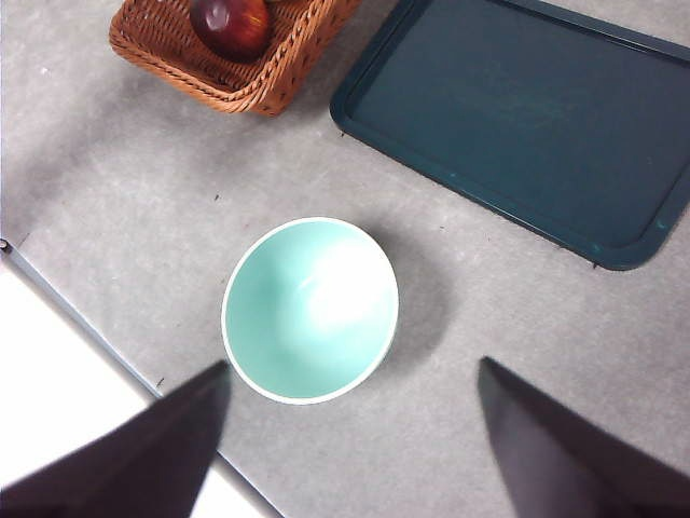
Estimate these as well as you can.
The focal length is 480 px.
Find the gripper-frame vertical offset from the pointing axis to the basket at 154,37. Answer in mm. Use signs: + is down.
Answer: -99
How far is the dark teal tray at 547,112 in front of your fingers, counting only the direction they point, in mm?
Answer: 266
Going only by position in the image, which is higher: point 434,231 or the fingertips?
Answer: point 434,231
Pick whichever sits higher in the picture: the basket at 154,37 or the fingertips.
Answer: the basket at 154,37
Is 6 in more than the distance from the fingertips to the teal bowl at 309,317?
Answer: no
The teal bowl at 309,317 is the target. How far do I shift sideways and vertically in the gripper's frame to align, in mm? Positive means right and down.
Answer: [-33, 103]
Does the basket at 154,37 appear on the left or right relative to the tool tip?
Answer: left
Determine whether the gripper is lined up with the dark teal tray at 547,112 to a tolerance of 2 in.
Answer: no
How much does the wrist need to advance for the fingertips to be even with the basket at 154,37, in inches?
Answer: 15.5
